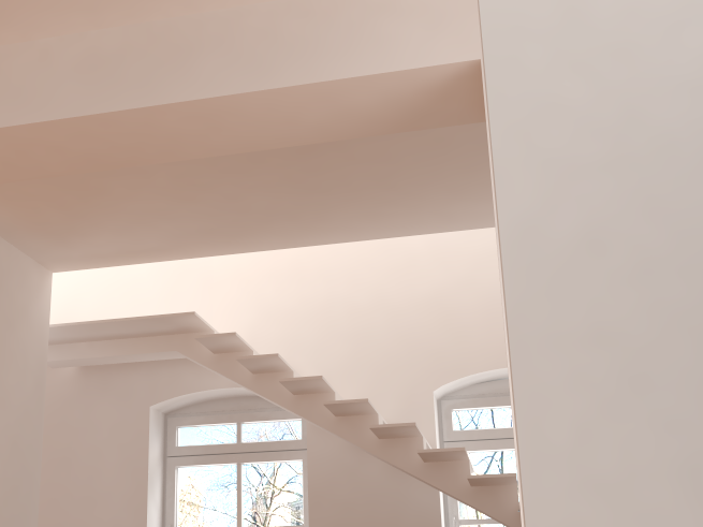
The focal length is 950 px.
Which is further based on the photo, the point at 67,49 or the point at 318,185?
the point at 318,185

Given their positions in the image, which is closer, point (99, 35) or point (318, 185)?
point (99, 35)

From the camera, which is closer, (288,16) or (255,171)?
(288,16)

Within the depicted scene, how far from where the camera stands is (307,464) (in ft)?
23.7

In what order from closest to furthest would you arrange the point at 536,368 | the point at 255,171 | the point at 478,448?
the point at 536,368 → the point at 255,171 → the point at 478,448

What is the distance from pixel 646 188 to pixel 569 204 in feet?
0.20

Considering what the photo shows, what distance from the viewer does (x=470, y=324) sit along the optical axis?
7.39 metres

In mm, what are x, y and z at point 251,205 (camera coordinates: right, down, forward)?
(-611, -353, 5812)

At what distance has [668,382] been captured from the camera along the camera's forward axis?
2.45ft

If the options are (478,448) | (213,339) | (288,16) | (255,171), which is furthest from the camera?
(478,448)

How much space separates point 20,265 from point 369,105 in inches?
134

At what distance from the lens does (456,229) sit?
249 inches

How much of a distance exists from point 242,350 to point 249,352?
0.06m

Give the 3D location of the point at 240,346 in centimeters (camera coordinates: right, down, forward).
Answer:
(-79, 59, 677)

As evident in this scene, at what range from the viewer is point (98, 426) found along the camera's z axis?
7626 millimetres

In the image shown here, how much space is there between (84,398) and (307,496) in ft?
6.64

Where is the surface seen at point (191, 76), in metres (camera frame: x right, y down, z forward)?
(-0.65, -0.75, 3.85)

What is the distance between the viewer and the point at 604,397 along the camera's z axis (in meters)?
0.75

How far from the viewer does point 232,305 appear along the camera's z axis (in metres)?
7.78

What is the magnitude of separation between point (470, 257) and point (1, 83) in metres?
4.36

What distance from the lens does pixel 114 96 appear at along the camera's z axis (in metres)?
3.89

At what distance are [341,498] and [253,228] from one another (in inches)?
89.9

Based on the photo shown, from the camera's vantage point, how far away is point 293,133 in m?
4.12
